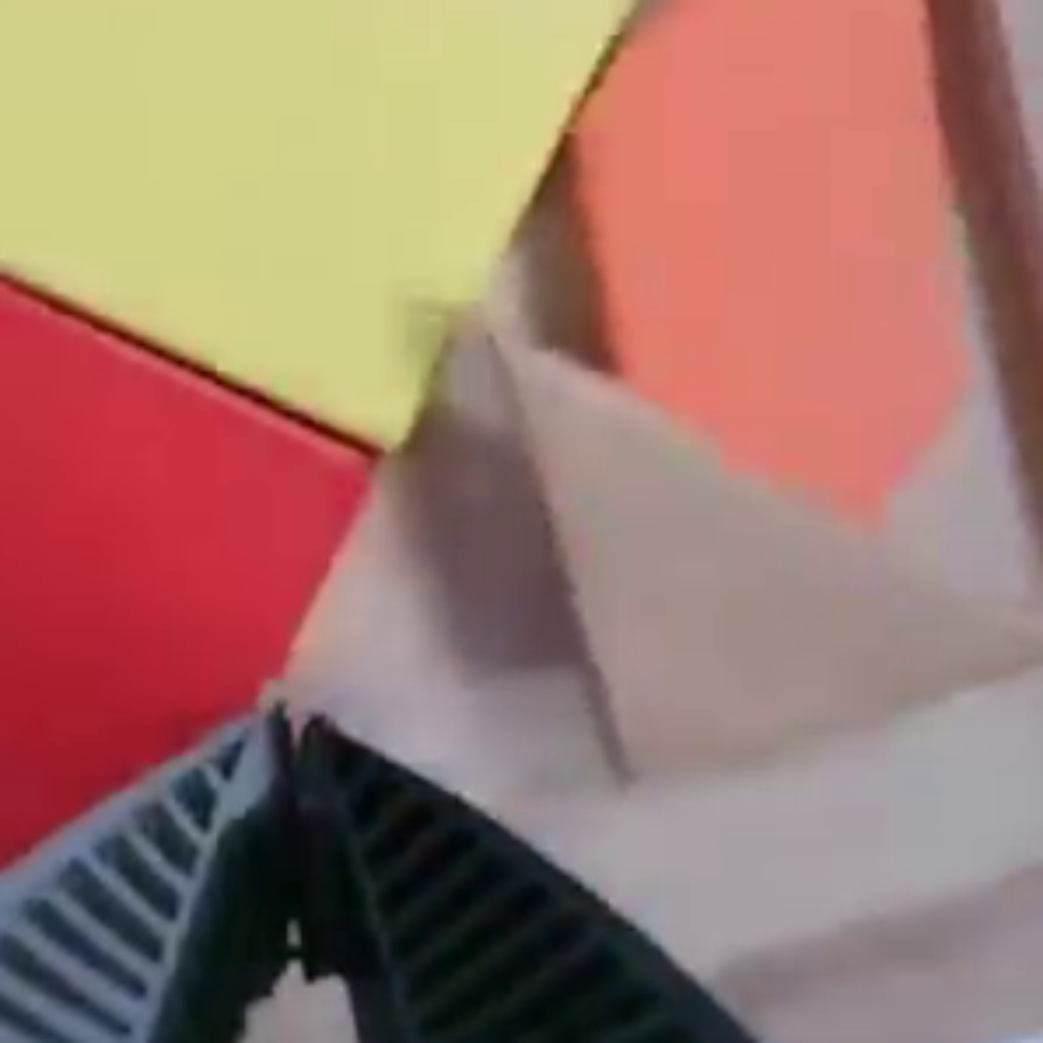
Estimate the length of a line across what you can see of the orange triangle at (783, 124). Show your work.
True size ≈ 2.6 cm
Edges: (574, 150), (935, 106)
Size in the image = √((935 - 574)² + (150 - 106)²) = 364 px
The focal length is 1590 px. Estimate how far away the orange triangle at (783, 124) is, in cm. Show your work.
Depth = focal length · true size / size in the image = 1590 · 2.6 / 364 = 11.4 cm
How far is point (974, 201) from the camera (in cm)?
11.5
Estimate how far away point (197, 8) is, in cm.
10.6
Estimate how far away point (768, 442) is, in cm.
11.6
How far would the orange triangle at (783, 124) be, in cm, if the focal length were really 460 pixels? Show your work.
Depth = focal length · true size / size in the image = 460 · 2.6 / 364 = 3.3 cm
